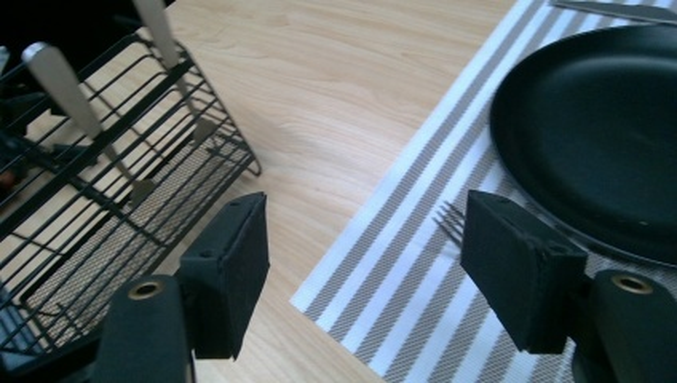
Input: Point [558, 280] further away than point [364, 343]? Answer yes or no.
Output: no
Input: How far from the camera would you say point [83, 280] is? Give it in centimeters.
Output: Approximately 29.7 cm.
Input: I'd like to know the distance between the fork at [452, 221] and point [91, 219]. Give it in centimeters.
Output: ~32.9 cm
